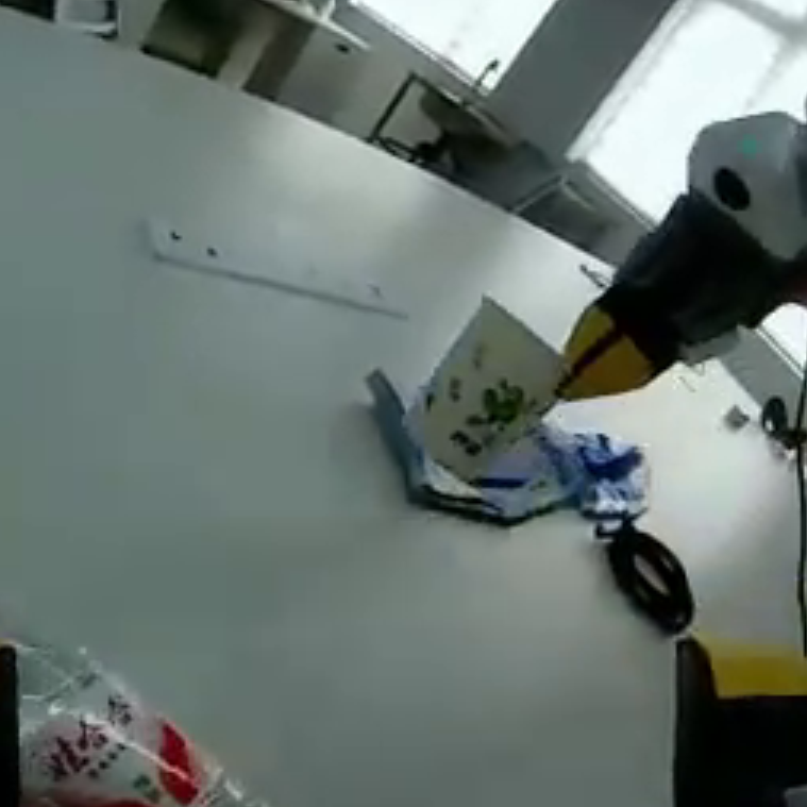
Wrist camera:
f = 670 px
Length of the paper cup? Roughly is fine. around 8 cm
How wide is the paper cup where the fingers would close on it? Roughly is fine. Close to 6 cm.
